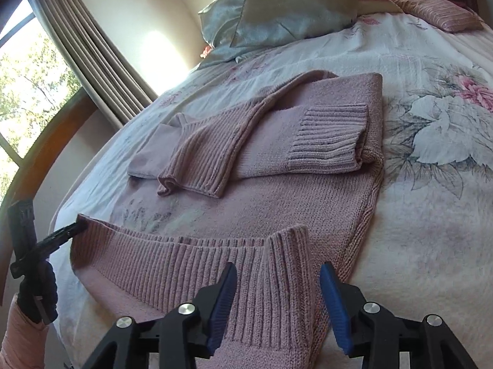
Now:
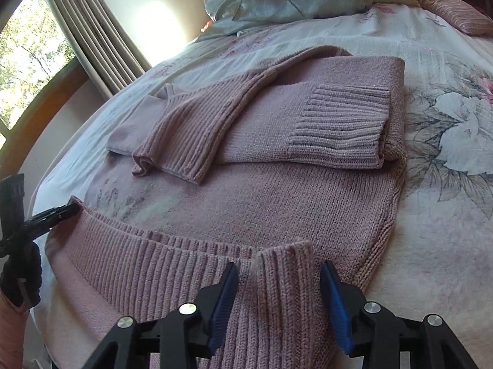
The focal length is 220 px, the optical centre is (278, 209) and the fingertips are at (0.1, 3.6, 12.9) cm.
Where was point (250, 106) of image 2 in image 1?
[255, 130]
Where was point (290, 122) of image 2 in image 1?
[288, 141]
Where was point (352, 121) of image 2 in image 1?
[336, 136]
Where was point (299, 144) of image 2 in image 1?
[296, 158]
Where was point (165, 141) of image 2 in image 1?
[185, 164]
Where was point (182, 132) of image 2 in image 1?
[200, 155]
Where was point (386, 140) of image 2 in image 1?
[364, 147]
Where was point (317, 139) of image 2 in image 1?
[309, 153]
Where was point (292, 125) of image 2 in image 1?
[290, 144]
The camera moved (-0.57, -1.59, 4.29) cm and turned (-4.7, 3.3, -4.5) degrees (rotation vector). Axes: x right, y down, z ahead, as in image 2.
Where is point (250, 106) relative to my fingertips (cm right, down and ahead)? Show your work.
Match in image 1: (255, 130)
Lens distortion: small
Corrected for the turn = (255, 130) rotated by (4.7, -3.3, 4.5) degrees = (248, 106)
Disparity in x = 248 − 250 = -2 px, too small to triangulate
Estimated depth ≈ 20.6 cm
Right of the camera ≈ -2.8 cm
Down from the camera ≈ -10.6 cm
From the fingertips = (right, down, depth) − fingertips = (-2.8, -10.6, 20.6) − (0.1, 3.6, 12.9) = (-2.9, -14.2, 7.7) cm
Between the fingers? no
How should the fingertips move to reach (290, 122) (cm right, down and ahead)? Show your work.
Match in image 1: (288, 141)
Lens distortion: small
Corrected for the turn = (288, 141) rotated by (4.7, -3.3, 4.5) degrees = (282, 121)
Disparity in x = 282 − 290 = -8 px, too small to triangulate
Estimated depth ≈ 17.2 cm
Right of the camera ≈ 1.0 cm
Down from the camera ≈ -7.3 cm
From the fingertips = (right, down, depth) − fingertips = (1.0, -7.3, 17.2) − (0.1, 3.6, 12.9) = (0.9, -10.9, 4.3) cm
Between the fingers? no
